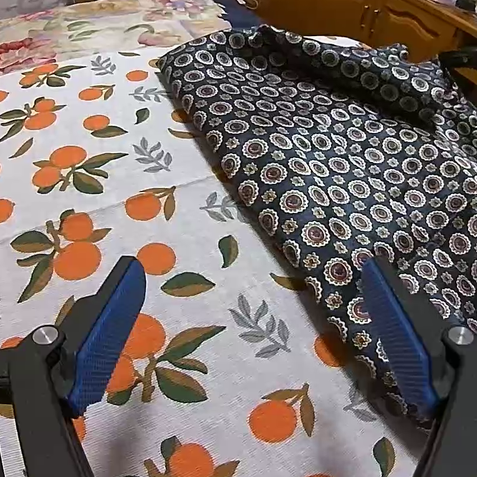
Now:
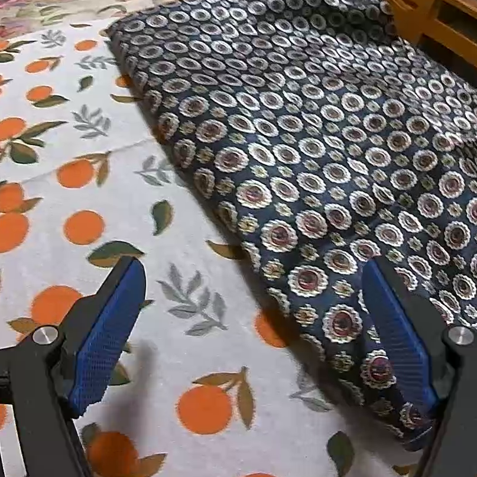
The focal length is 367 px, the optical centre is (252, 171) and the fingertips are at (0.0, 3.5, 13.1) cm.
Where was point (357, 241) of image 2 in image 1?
[400, 275]
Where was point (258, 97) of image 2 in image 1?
[309, 138]
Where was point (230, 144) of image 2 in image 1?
[292, 187]
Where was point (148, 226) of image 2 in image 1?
[216, 259]
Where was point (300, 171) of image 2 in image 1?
[351, 211]
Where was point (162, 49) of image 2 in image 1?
[217, 90]
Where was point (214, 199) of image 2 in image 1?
[278, 237]
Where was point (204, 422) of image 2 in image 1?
[272, 432]
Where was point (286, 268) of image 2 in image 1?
[345, 299]
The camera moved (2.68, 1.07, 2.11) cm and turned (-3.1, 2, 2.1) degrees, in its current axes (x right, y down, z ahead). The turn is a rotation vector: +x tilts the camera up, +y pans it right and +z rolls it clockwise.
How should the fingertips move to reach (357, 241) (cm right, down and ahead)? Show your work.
Match in image 1: (400, 275)
Lens distortion: too large to triangulate
Estimated depth ~ 17.2 cm
Right of the camera ~ 5.1 cm
Down from the camera ~ 3.4 cm
Offset = (right, down, depth) - fingertips = (5.1, 3.4, 17.2) - (0.0, 3.5, 13.1) = (5.1, -0.1, 4.1) cm
Between the fingers? no
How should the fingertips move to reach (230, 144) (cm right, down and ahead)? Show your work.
Match in image 1: (292, 187)
Lens distortion: small
With the camera's turn undone = (292, 187) rotated by (3.1, -2, -2.1) degrees = (279, 166)
Disparity in x = 279 - 230 = 49 px
Pixels from centre = 279 - 252 = 27 px
Depth = (focal length * move right - pixels from centre * move ahead) / disparity = (367 * 2.68 - 27 * 2.11) / 49 = (983.56 - 56.97) / 49 = 926.59 / 49 = 18.9 cm
Right of the camera = (x - centre x) * depth / focal length = (230 - 252) * 18.9 / 367 = -1.1 cm
Down from the camera = (y - centre y) * depth / focal length = (144 - 171) * 18.9 / 367 = -1.4 cm
Offset = (right, down, depth) - fingertips = (-1.1, -1.4, 18.9) - (0.0, 3.5, 13.1) = (-1.1, -4.9, 5.8) cm
Between the fingers? no
